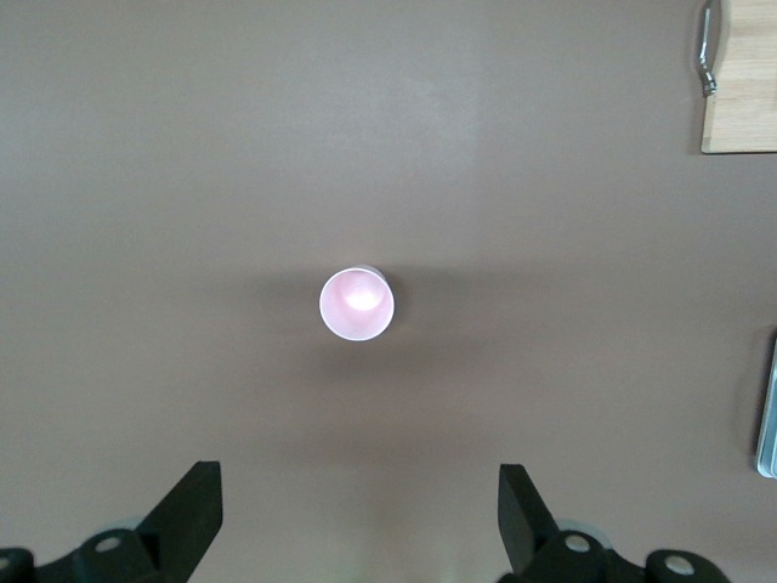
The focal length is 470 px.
How much further along its pointing direction must the tool tip go to reach the level of the pink cup? In mm, please. Number only.
398
I'm trying to aim at the pink cup — tell me the sideways and up/down shift. In mm, please.
left 32, up 26
